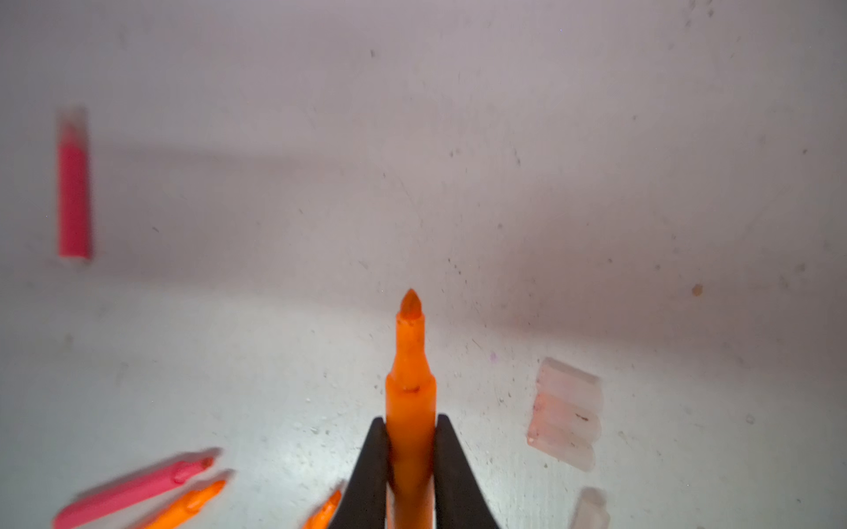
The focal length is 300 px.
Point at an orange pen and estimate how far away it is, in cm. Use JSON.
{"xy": [410, 381], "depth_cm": 7.9}
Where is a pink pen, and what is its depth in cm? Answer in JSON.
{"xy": [139, 489], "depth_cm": 20.6}
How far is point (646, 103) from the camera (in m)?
0.216
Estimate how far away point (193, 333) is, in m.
0.229
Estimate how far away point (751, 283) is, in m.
0.192
